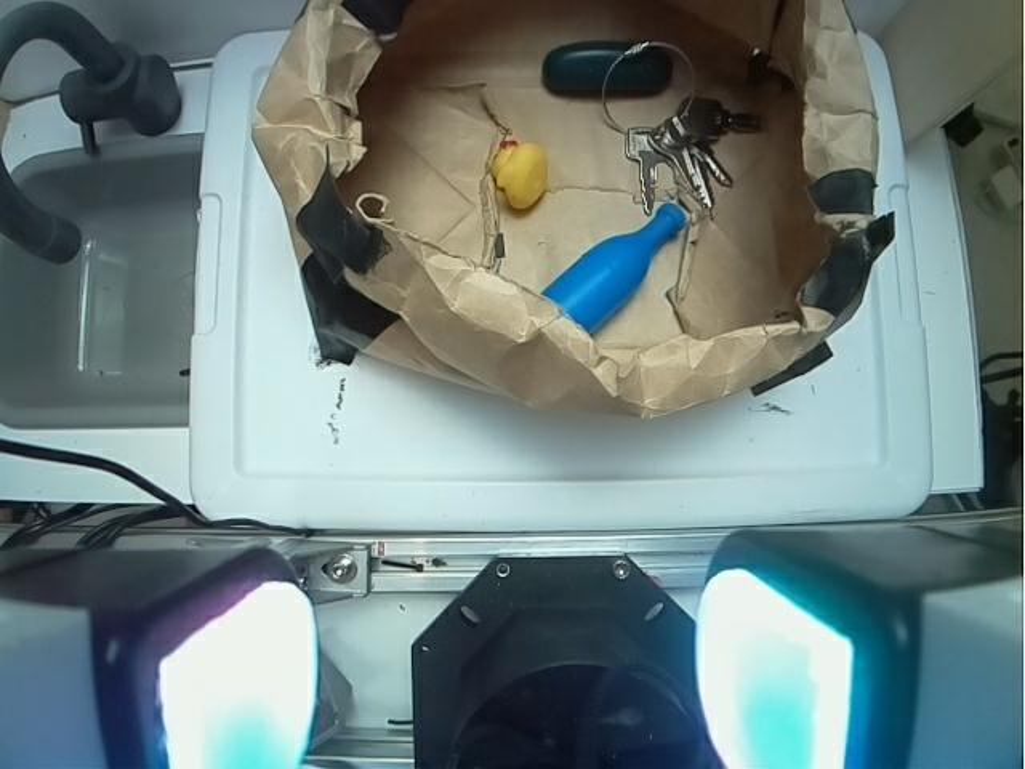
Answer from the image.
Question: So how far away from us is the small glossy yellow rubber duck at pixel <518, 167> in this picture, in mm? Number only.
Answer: 276

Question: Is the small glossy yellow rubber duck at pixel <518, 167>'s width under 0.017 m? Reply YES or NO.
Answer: NO

